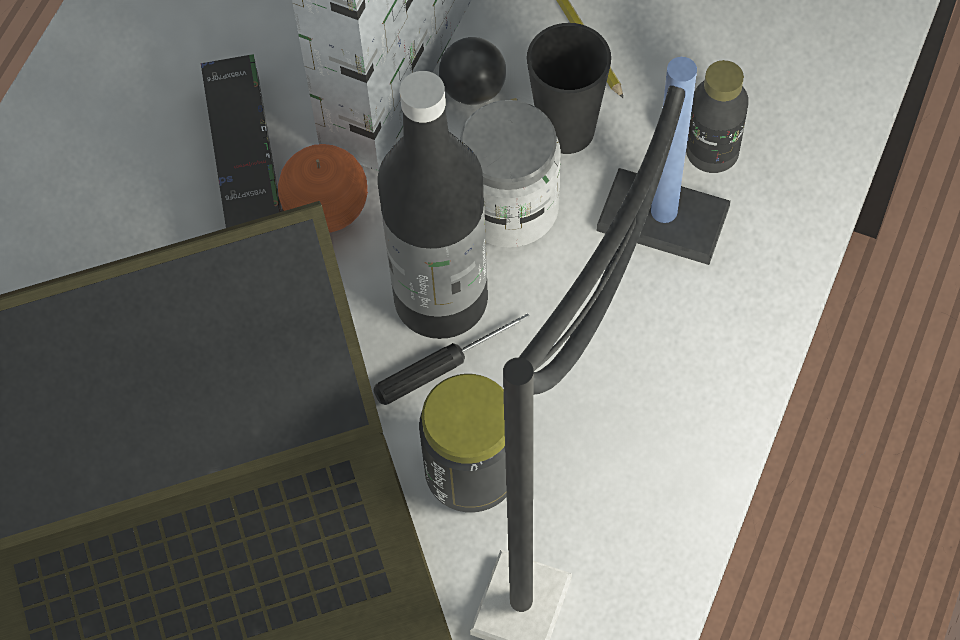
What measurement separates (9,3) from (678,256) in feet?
4.069

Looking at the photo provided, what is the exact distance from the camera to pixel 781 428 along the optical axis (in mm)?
2174

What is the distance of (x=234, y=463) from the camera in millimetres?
1459

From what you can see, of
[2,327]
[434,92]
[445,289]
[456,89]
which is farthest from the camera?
[456,89]

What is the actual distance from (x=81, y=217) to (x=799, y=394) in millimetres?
939

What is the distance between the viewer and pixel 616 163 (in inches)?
62.83

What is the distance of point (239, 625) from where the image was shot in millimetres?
1412

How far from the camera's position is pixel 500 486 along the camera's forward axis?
4.686 feet

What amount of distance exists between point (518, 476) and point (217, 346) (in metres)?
0.333

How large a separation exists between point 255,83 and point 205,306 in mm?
277

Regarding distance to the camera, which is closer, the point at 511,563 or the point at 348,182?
the point at 511,563

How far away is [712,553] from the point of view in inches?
56.75

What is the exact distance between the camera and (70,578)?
56.34 inches

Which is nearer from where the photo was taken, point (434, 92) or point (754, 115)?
point (434, 92)

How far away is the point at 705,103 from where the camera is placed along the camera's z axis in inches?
59.69

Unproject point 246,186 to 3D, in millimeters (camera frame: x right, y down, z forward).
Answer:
(-189, -108, 1553)

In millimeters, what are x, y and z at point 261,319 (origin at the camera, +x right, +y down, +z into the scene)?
(-161, 0, 1410)

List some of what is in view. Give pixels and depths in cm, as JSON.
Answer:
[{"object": "bottle", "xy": [717, 118], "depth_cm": 151.8}, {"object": "jar", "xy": [515, 170], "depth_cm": 147.3}]
